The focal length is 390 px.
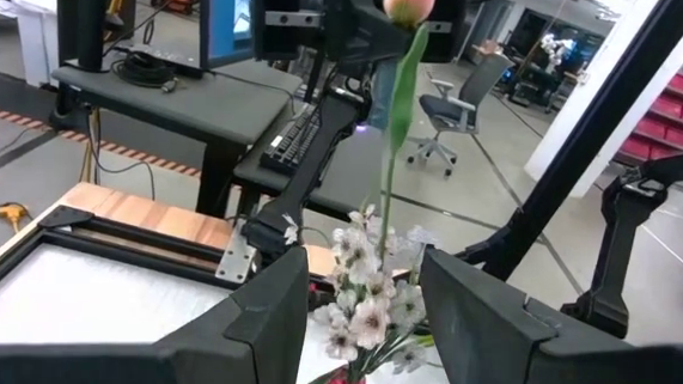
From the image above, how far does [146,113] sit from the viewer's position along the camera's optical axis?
0.836 m

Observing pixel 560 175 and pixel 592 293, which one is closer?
pixel 560 175

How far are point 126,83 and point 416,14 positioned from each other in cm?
84.4

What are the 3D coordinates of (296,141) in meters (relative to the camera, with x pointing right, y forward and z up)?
(-0.119, 1.009, 0.130)

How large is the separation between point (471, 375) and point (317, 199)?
31.84 inches

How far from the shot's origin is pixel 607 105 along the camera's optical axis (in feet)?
1.640

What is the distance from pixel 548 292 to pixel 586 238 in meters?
1.237

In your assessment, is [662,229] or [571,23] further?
[571,23]

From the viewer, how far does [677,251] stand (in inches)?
150.93

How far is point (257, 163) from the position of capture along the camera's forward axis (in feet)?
3.003

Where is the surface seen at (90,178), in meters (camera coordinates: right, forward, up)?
(-0.705, 1.062, 0.037)

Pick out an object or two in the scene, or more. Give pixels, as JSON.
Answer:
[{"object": "white blooms", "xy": [358, 291]}]

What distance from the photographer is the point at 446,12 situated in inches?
12.94

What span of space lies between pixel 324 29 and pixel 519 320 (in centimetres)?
27.9

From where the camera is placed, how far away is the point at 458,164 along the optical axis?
13.087 ft

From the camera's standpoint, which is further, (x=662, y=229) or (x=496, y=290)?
(x=662, y=229)

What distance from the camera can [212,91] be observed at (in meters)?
1.000

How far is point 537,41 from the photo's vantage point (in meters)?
5.294
